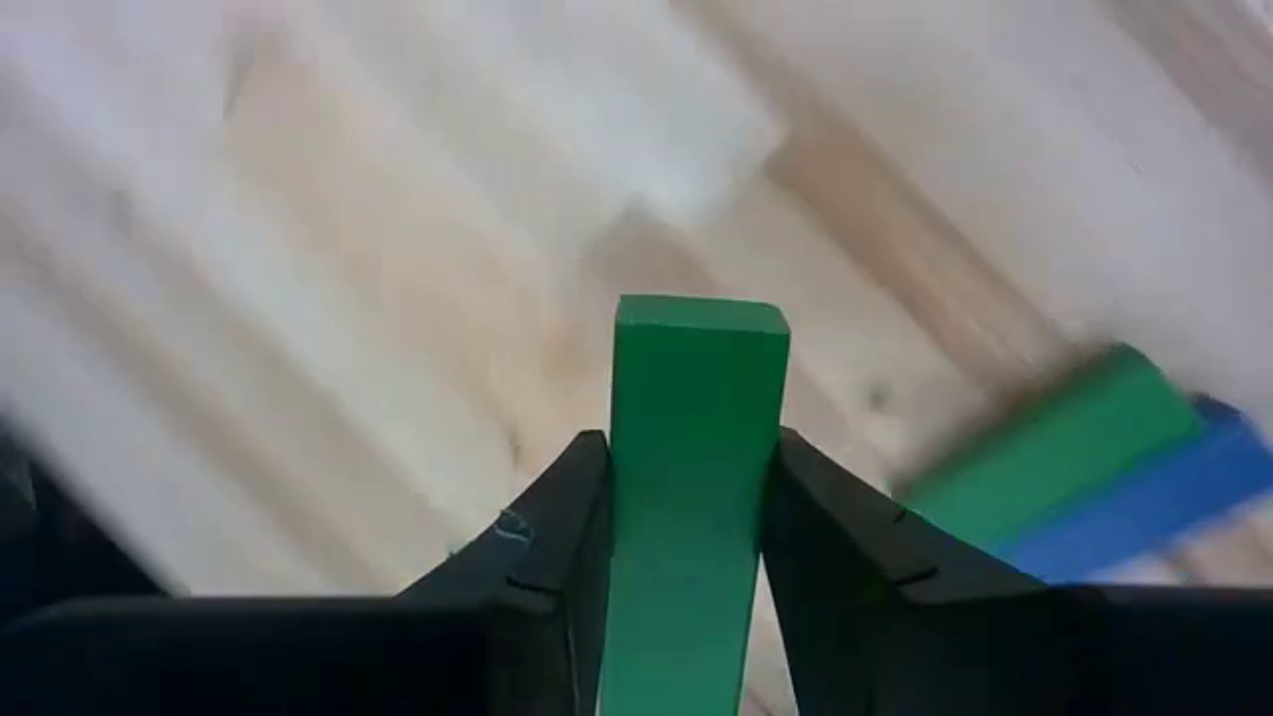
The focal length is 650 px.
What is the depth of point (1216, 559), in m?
0.176
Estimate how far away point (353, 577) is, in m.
0.260
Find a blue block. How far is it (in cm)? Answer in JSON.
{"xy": [1178, 494], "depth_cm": 16.0}
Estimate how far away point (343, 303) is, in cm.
22.7
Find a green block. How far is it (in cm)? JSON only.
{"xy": [1116, 416], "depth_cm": 15.9}
